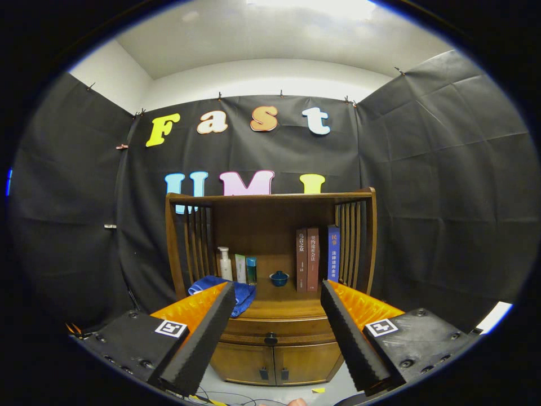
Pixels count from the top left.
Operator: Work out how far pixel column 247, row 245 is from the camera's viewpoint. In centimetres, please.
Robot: 77.1 cm.
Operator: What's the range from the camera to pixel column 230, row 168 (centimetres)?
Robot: 113.5 cm.
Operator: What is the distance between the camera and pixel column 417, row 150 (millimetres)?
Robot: 733 mm.
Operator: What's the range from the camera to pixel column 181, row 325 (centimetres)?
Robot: 6.3 cm.
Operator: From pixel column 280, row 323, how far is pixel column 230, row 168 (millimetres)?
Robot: 1006 mm.
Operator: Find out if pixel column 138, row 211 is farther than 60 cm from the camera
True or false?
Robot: True.
